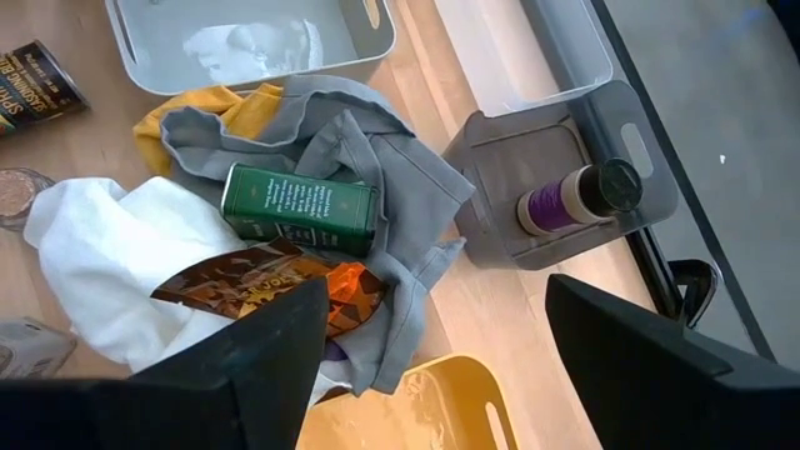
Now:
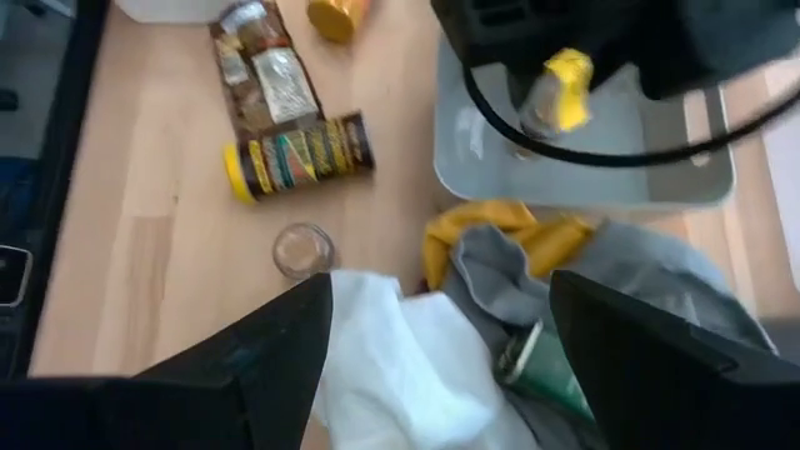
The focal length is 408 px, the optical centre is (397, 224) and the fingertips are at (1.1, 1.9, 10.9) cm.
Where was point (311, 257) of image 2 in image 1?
[25, 197]
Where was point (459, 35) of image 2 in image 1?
out of view
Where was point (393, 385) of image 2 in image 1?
[105, 252]
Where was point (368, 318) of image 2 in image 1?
[73, 211]
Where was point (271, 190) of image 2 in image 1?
out of view
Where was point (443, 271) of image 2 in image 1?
[167, 164]
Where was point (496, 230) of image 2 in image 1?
[195, 109]
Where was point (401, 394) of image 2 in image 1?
[115, 255]
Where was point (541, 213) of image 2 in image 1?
[244, 90]
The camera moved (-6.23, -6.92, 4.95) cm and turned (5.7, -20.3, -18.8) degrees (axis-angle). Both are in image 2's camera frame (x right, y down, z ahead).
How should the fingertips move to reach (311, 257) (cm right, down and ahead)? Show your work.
In image 1: (25, 197)
Lens distortion: small
Corrected for the turn = (25, 197) rotated by (-5.7, 20.3, 18.8) degrees = (248, 165)
Shift in y = 165 − 257 = -92 px
Pixels from centre = 165 − 224 = -59 px
Depth = (focal length × move down − pixels from centre × move ahead) ÷ shift = (408 × (-6.92) − (-59) × 4.95) ÷ (-92) = (-2823.36 − (-292.05)) ÷ (-92) = -2531.31 ÷ (-92) = 27.5 cm
Right of the camera = (x − centre x) × depth ÷ focal length = (311 − 397) × 27.5 ÷ 408 = -5.8 cm
Down from the camera = (y − centre y) × depth ÷ focal length = (257 − 224) × 27.5 ÷ 408 = 2.2 cm
From the fingertips = (right, down, depth) − fingertips = (-5.8, 2.2, 27.5) − (1.1, 1.9, 10.9) = (-6.9, 0.3, 16.6) cm
Between the fingers? no
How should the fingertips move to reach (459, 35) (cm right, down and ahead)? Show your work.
In image 1: out of view, so can't triangulate
Estimated depth ≈ 18.3 cm
Right of the camera = (x − centre x) × depth ÷ focal length = (459 − 397) × 18.3 ÷ 408 = 2.8 cm
Down from the camera = (y − centre y) × depth ÷ focal length = (35 − 224) × 18.3 ÷ 408 = -8.5 cm
From the fingertips = (right, down, depth) − fingertips = (2.8, -8.5, 18.3) − (1.1, 1.9, 10.9) = (1.7, -10.4, 7.4) cm
Between the fingers? no
